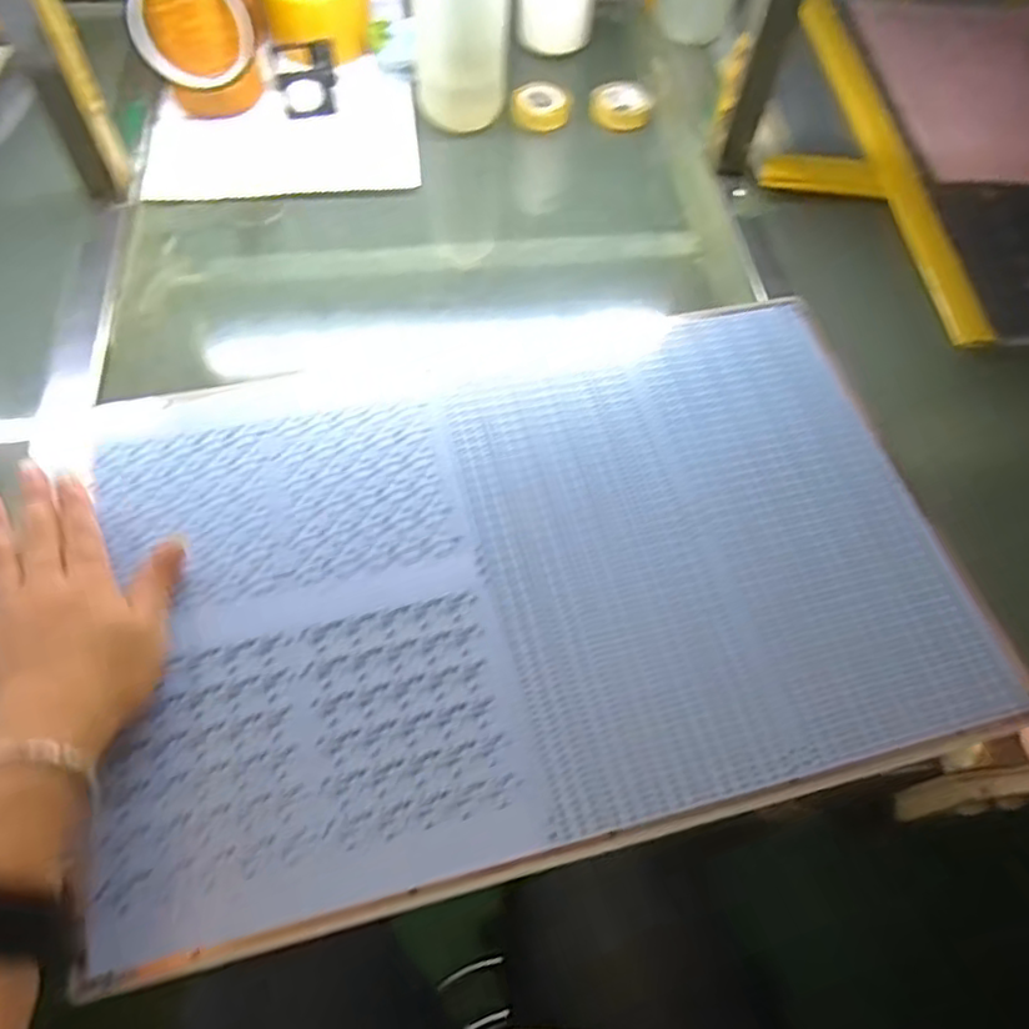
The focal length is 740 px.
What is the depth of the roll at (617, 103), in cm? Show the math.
Edge pixels: (588, 106), (653, 106)
True size ≈ 5.8 cm
Apparent size = 653 - 588 = 65 px
Distance = focal length * true size / apparent size = 740 * 5.8 / 65 = 66.0 cm
